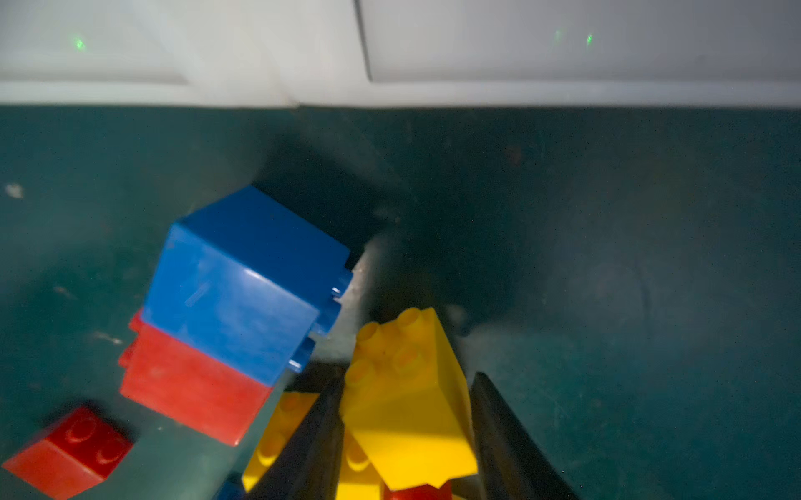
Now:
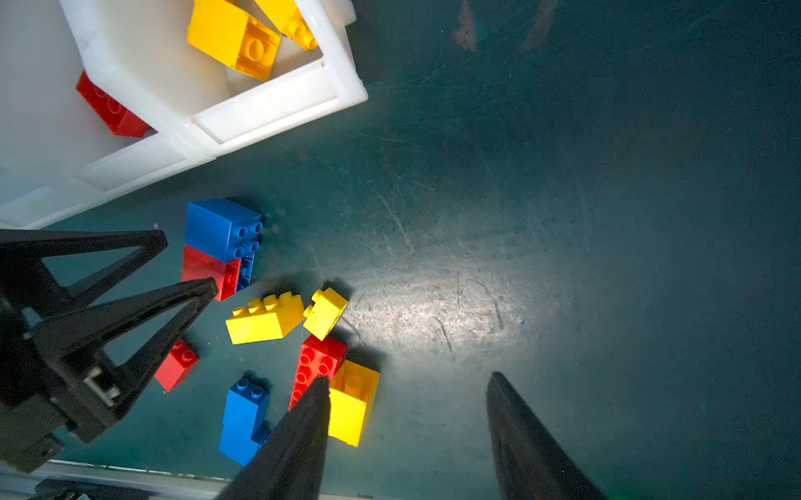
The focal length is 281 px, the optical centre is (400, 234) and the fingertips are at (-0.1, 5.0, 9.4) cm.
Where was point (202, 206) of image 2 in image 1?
[219, 245]
